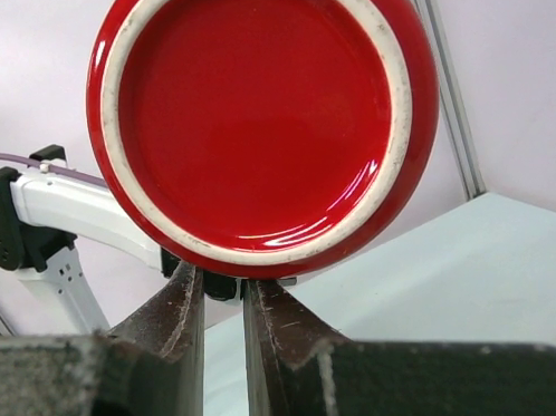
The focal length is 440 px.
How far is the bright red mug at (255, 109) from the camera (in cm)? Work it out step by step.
Physical size ≈ 8.0 cm
Edges: (87, 109), (437, 109)
Size in pixels = 437 - 87 = 350 px
Depth = focal length * physical size / size in pixels = 440 * 8.0 / 350 = 10.1 cm
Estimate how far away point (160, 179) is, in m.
0.11
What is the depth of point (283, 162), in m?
0.10
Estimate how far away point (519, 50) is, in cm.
67.8
